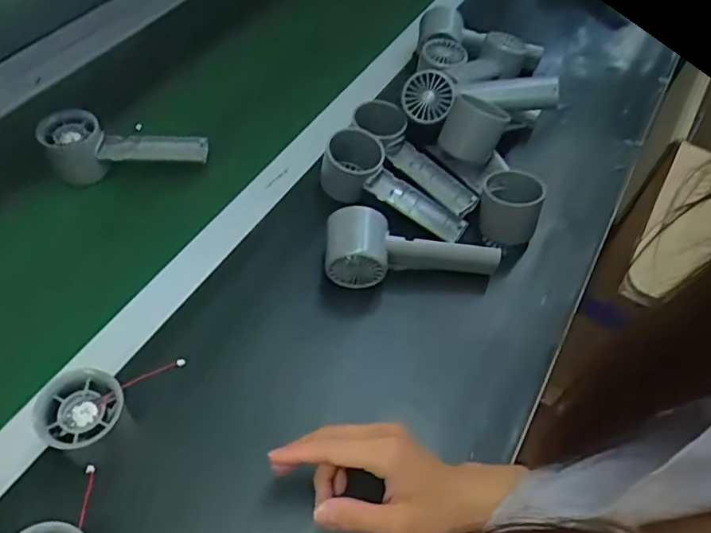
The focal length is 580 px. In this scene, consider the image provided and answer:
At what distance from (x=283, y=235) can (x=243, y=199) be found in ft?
0.238

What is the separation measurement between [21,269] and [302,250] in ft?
1.113

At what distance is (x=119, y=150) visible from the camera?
0.609 meters

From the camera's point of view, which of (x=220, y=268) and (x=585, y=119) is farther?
(x=585, y=119)

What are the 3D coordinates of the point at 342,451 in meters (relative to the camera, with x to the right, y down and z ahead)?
(-0.008, 0.116, 0.360)

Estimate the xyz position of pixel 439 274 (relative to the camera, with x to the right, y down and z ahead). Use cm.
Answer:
(7.8, 0.7, 53.1)

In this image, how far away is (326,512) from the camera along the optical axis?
1.158ft

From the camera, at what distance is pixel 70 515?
1.331 ft

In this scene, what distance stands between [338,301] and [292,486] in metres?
0.158

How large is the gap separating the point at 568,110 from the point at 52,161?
0.542 m

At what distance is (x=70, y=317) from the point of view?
676mm

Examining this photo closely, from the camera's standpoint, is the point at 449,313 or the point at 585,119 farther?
the point at 585,119

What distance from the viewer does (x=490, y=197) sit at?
21.52 inches

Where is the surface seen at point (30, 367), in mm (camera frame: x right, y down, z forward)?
(-382, 119, 677)

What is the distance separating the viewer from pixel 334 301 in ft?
1.662

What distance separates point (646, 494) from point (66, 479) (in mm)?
381

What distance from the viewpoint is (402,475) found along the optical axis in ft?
1.166

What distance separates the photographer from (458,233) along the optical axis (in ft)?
1.821

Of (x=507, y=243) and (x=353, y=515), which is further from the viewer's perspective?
(x=507, y=243)

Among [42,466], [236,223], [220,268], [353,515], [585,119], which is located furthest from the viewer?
[585,119]

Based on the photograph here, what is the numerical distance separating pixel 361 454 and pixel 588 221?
35.3 cm

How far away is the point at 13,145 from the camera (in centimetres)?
56.0

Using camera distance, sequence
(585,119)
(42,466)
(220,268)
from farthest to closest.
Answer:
1. (585,119)
2. (220,268)
3. (42,466)
